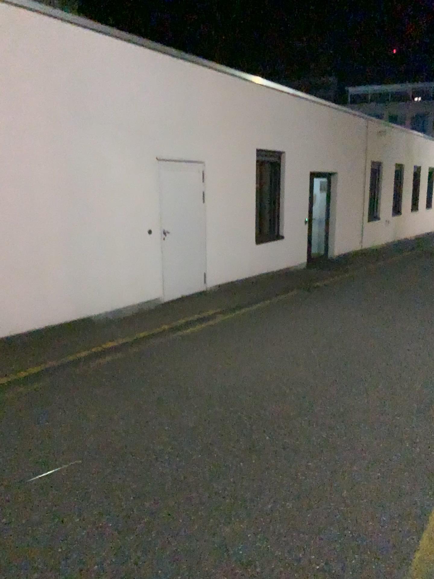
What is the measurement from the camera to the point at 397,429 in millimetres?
3258

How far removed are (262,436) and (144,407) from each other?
970 mm

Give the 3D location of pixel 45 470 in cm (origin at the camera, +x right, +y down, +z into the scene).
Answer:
(-99, 109, 280)

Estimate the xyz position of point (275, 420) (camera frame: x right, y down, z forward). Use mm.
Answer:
(421, 969, 3404)

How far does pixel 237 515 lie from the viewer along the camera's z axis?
93.5 inches

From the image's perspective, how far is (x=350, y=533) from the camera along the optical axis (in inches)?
88.1

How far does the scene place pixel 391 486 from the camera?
2.61m

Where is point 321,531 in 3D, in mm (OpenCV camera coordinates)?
(490, 1160, 2258)

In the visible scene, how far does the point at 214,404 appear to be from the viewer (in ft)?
12.1

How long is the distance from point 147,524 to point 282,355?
8.91ft

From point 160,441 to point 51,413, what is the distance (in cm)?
95

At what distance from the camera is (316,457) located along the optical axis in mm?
2914

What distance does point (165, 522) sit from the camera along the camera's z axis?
233 centimetres

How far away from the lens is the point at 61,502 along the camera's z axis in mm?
2504

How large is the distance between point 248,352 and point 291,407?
51.0 inches

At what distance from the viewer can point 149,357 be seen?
15.7ft
